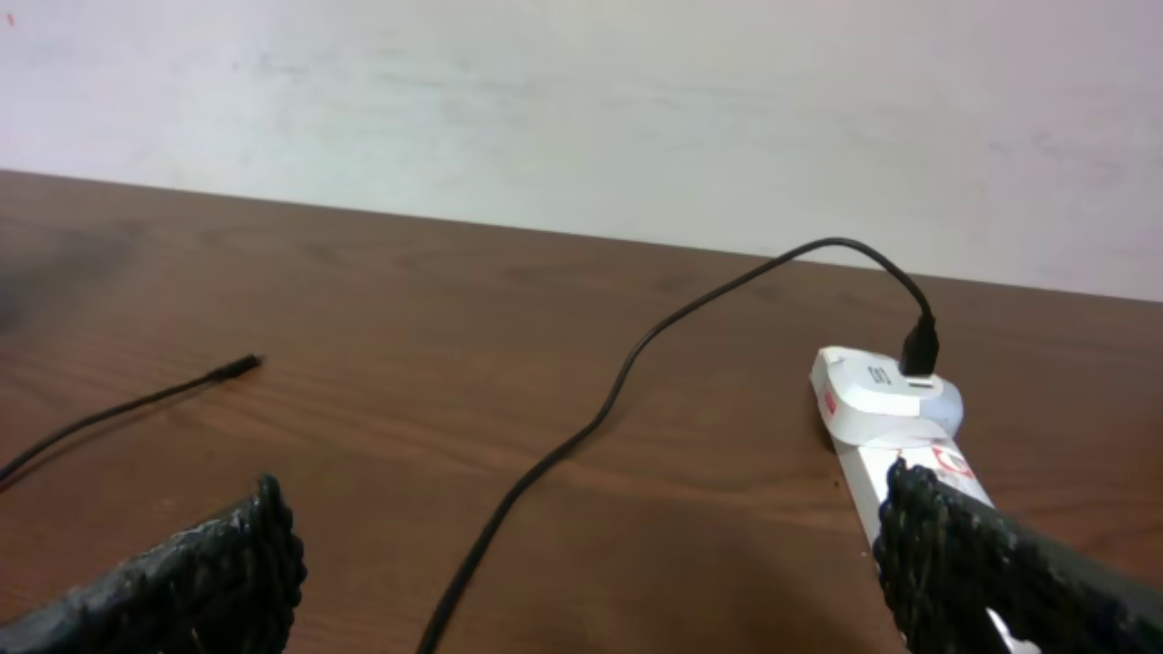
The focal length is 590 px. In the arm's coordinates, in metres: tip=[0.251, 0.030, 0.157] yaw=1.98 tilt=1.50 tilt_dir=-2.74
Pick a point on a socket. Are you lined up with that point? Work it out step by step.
Socket: at (893, 409)
Spot straight below the gripper: below the image
Gap right in the image: about 0.174 m
Gap up in the image: about 0.185 m
Image right, in the arm's axes = (cos(yaw), sin(yaw)) = (cos(1.98), sin(1.98)) = (-0.398, 0.917)
Image up, in the arm's axes = (-sin(yaw), cos(yaw)) = (-0.917, -0.398)
Move = gap right * image right + gap up * image up = 0.174 * (-0.398, 0.917) + 0.185 * (-0.917, -0.398) = (-0.239, 0.086) m
New position = tip + move = (0.251, 0.030) + (-0.239, 0.086) = (0.012, 0.116) m
Length of the move = sqrt((-0.239)^2 + 0.086^2) = 0.254 m
Lined up (within 0.02 m)? 0.254 >= 0.02, so no
